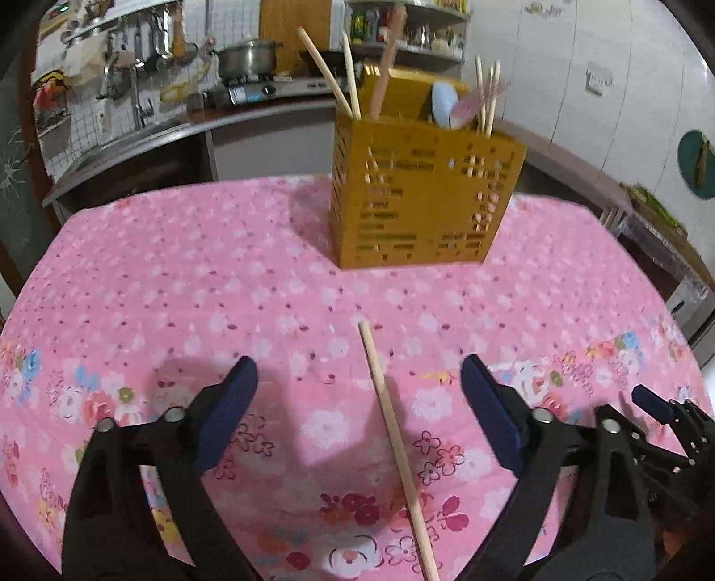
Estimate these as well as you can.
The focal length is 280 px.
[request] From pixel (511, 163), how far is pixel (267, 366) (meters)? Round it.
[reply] 0.24 meters.
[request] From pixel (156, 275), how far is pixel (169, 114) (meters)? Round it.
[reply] 1.25 meters.
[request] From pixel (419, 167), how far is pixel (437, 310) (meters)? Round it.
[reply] 0.11 meters.
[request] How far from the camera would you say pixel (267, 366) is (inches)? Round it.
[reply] 7 inches.
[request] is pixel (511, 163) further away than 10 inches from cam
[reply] Nope.
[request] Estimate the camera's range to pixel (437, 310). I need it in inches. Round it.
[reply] 8 inches.
